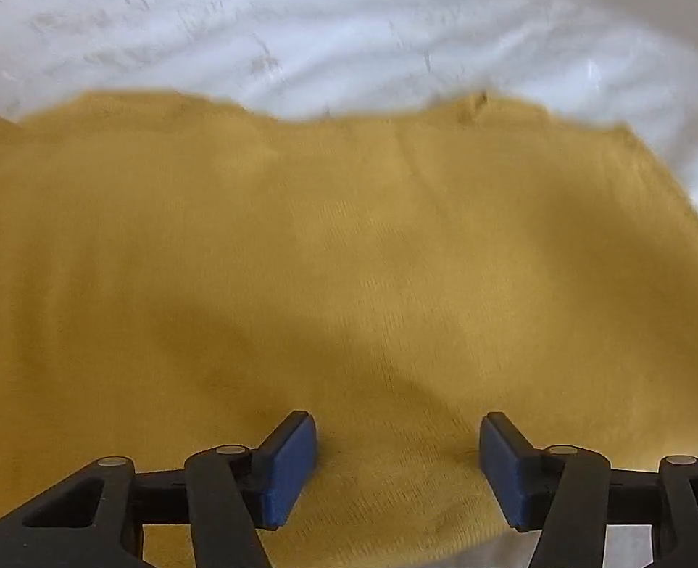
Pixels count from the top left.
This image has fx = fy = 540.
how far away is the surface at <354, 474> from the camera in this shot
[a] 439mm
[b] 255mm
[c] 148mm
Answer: c
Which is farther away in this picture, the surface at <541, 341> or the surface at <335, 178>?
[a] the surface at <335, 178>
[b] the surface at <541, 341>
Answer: a
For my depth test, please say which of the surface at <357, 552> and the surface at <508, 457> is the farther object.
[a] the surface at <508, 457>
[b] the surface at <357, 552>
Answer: b
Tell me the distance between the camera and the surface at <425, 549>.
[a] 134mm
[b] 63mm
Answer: a
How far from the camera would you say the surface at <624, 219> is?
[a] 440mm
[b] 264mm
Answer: b
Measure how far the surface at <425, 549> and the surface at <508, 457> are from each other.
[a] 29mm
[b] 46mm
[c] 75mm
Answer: b
